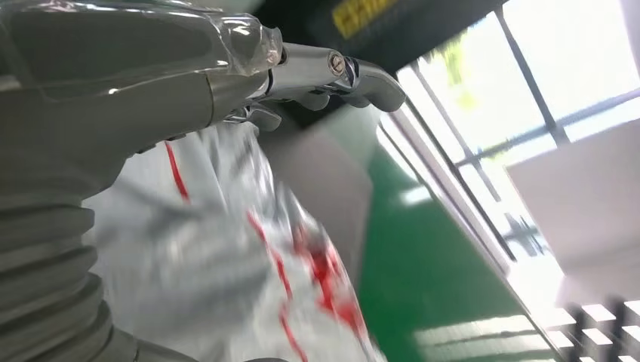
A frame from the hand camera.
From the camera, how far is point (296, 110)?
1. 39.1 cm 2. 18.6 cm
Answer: 1. 39.1 cm
